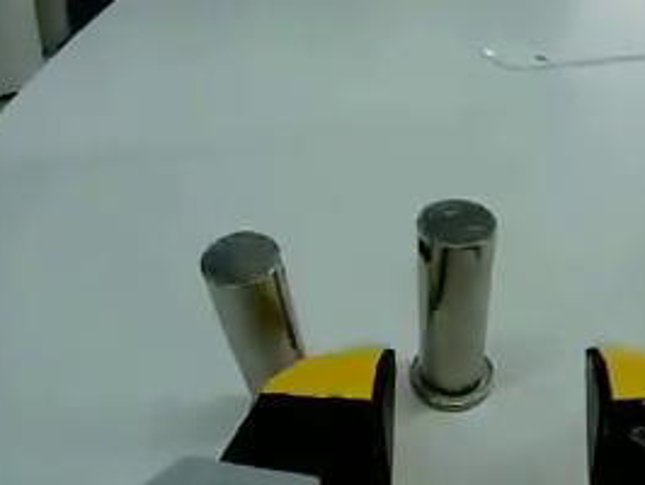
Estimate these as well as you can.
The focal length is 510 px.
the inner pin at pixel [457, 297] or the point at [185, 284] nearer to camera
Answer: the inner pin at pixel [457, 297]
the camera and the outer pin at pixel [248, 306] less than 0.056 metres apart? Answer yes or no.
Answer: no
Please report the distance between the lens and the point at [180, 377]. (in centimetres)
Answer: 17.1 centimetres
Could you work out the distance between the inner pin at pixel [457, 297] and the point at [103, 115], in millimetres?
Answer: 324 millimetres
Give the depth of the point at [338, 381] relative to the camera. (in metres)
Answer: 0.099 metres
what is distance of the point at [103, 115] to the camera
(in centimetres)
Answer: 35.8 centimetres
